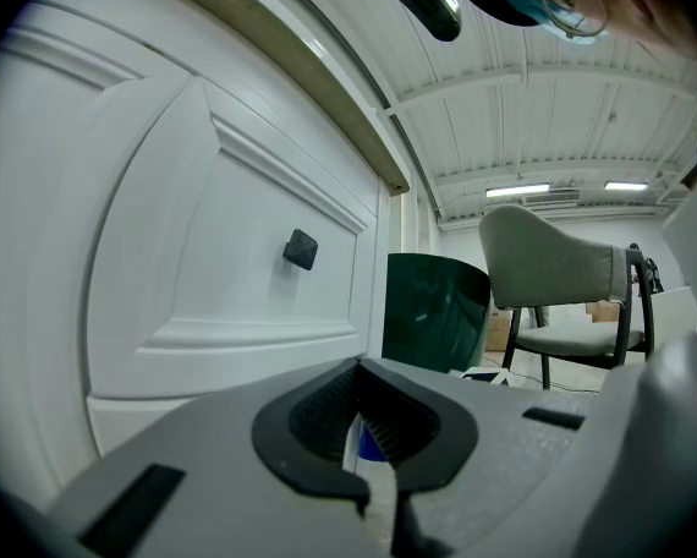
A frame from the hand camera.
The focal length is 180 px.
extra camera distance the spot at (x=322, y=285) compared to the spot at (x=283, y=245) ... 0.043 m.
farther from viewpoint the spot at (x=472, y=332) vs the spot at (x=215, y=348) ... The spot at (x=472, y=332).
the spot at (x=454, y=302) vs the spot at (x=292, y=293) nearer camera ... The spot at (x=292, y=293).
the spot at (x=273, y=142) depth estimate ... 0.141 m.
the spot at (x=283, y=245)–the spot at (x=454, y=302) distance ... 0.615 m.
